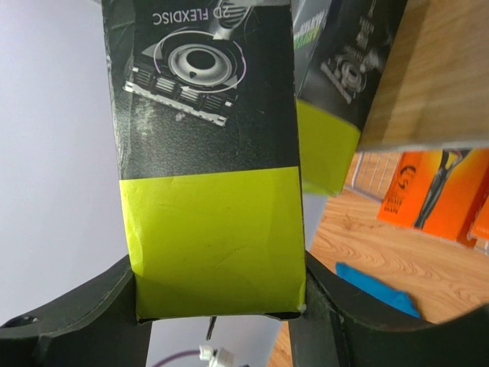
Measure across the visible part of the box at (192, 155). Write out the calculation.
Real span ≈ 5.0 cm
Endpoints: (118, 160), (298, 150)
Span in pixels = √((298 - 118)² + (160 - 150)²) = 180 px
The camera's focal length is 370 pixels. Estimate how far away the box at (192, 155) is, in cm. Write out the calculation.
Distance from the camera = focal length × real span / span in pixels = 370 × 5.0 / 180 = 10.3 cm
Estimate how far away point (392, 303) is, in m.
0.631
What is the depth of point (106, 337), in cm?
7.7
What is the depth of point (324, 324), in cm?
7.5
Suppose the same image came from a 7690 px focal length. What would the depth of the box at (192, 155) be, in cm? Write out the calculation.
Distance from the camera = focal length × real span / span in pixels = 7690 × 5.0 / 180 = 213.6 cm
